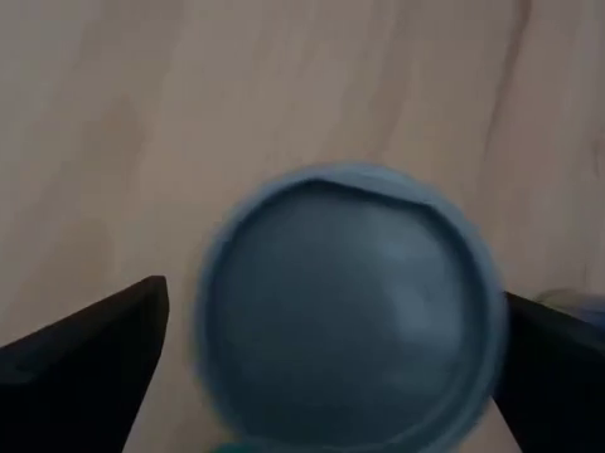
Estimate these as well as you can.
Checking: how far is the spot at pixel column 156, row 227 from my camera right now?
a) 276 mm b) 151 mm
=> a) 276 mm
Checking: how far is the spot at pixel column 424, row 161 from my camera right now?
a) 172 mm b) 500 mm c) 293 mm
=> c) 293 mm
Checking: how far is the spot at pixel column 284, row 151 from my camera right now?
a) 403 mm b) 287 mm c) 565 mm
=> b) 287 mm
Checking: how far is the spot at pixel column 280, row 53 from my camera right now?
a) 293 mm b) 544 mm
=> a) 293 mm
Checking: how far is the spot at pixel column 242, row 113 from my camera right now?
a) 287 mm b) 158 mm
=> a) 287 mm
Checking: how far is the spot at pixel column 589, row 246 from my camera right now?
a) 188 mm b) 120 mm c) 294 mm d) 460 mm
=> c) 294 mm
